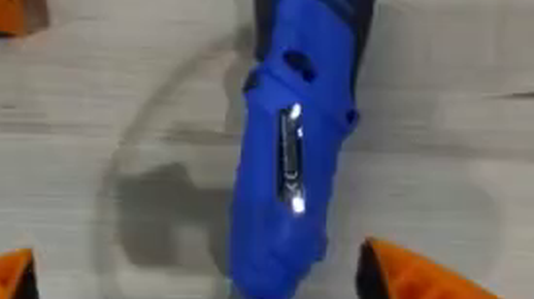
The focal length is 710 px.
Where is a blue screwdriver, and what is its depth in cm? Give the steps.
Location: (303, 96)
Endpoints: (243, 105), (356, 120)
Apparent size = sqrt((356 - 243)^2 + (120 - 105)^2) = 114 px
True size ≈ 5.5 cm
Distance from the camera = focal length * true size / apparent size = 710 * 5.5 / 114 = 34.3 cm
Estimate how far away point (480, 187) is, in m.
0.363
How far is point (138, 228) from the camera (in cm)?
37.9
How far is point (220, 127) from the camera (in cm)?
36.6
